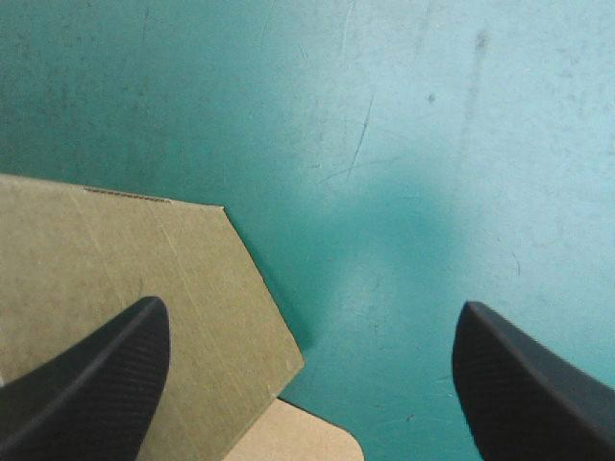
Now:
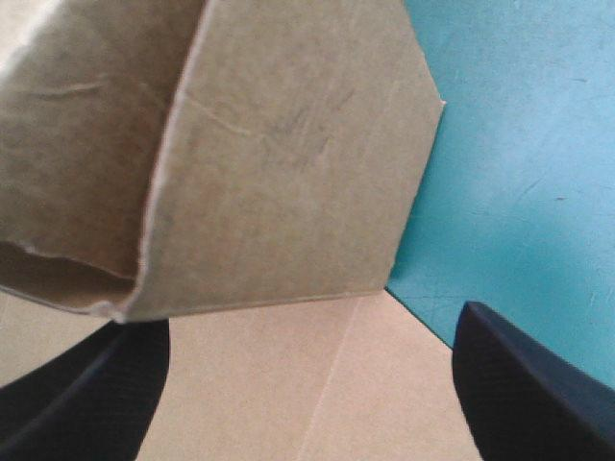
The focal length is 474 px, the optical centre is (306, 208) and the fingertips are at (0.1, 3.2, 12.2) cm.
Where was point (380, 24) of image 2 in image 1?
[118, 225]
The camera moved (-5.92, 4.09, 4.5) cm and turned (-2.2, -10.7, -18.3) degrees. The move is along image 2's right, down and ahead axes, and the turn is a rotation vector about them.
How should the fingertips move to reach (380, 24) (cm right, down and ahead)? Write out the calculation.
Match in image 1: (118, 225)
Lens distortion: small
Without the rotation = (118, 225) rotated by (2.2, 10.7, 18.3) degrees = (220, 163)
Shift in x = 220 - 380 = -160 px
Pixels from centre = 220 - 306 = -86 px
Depth = (focal length * move right - pixels from centre * move ahead) / shift = (474 * (-5.92) - (-86) * 4.5) / (-160) = (-2806.08 - (-387)) / (-160) = -2419.08 / (-160) = 15.1 cm
Right of the camera = (x - centre x) * depth / focal length = (380 - 306) * 15.1 / 474 = 2.4 cm
Down from the camera = (y - centre y) * depth / focal length = (24 - 208) * 15.1 / 474 = -5.9 cm
Offset = (right, down, depth) - fingertips = (2.4, -5.9, 15.1) - (0.1, 3.2, 12.2) = (2.3, -9.1, 2.9) cm
Between the fingers? no
